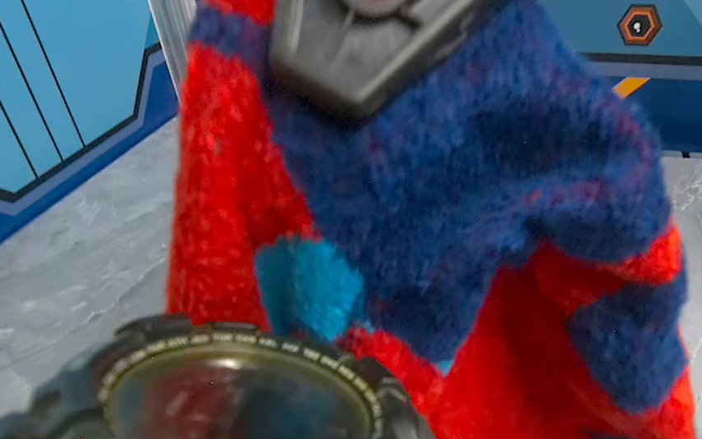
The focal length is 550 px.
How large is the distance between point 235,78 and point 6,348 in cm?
46.8

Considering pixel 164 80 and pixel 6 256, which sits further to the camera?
pixel 164 80

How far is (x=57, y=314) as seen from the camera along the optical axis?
495mm

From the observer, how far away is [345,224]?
0.090 m

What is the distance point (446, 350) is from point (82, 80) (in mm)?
729

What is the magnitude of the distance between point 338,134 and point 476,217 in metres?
0.026

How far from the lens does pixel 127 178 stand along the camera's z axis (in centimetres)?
68.6

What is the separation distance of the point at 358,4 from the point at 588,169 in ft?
0.140

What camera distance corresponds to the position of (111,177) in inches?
27.17

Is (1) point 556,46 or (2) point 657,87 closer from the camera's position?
(1) point 556,46

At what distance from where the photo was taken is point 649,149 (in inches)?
3.32

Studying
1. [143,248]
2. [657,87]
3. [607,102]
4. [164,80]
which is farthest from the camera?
[164,80]

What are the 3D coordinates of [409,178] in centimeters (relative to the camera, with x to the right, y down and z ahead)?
(1.0, -0.6, 8.7)

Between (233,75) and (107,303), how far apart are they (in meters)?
0.457

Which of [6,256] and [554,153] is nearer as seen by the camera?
[554,153]

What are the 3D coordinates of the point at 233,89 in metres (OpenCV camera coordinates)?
(-0.017, -0.018, 0.087)

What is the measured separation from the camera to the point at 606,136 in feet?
0.276

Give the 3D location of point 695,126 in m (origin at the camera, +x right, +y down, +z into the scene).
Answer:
(0.427, -0.108, 0.636)

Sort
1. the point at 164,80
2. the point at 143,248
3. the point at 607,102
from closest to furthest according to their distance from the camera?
the point at 607,102 < the point at 143,248 < the point at 164,80

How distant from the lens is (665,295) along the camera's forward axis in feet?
0.284

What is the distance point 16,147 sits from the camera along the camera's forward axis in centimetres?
65.5

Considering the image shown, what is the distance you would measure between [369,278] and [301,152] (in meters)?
0.023

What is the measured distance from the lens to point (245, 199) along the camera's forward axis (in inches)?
3.66
